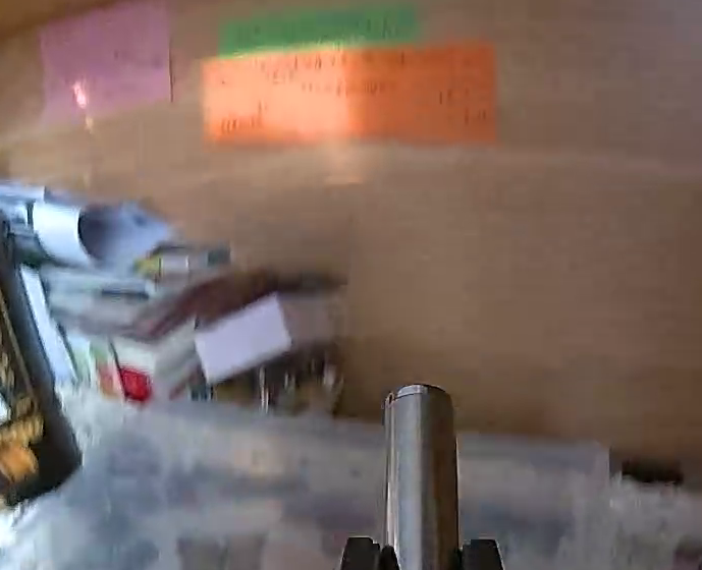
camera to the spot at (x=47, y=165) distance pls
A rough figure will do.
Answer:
53 cm
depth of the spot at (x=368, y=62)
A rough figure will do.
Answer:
39 cm
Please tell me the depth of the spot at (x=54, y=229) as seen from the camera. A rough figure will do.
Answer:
38 cm
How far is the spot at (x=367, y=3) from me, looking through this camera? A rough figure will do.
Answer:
37 cm
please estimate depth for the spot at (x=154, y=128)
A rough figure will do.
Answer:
47 cm
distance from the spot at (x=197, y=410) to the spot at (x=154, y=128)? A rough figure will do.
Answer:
22 cm
